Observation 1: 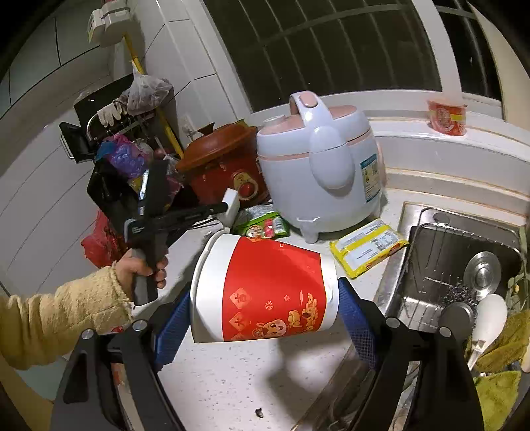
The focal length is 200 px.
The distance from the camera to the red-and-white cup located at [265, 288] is 9.9 cm.
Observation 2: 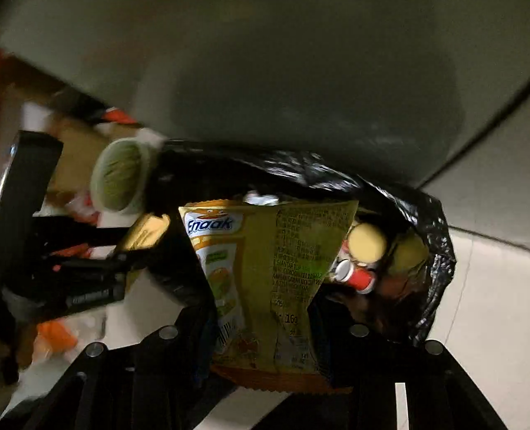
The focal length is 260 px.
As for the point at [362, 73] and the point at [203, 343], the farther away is the point at [362, 73].
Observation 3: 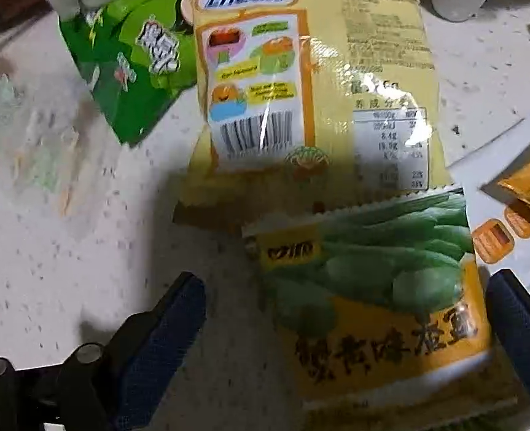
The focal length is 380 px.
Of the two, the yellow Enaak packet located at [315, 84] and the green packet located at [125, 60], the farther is the green packet.
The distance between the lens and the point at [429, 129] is 11.1 cm.
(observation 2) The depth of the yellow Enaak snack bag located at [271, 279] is 9.7 cm.
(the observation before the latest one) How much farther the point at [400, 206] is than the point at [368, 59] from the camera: 14.2 cm.
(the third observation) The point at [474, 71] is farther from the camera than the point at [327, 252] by 2.8 cm.
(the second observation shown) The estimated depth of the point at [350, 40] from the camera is 9.4 cm.
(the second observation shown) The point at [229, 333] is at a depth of 9.3 cm.
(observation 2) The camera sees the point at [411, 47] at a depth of 8.4 cm.
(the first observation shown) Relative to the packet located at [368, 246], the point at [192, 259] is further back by 15.9 cm.
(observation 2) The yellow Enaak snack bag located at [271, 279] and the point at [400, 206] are 21.0 cm apart.
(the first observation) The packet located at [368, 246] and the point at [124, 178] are 73.6 cm apart.
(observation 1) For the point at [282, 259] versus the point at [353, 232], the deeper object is the point at [353, 232].
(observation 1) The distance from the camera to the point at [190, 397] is 19.4 cm.
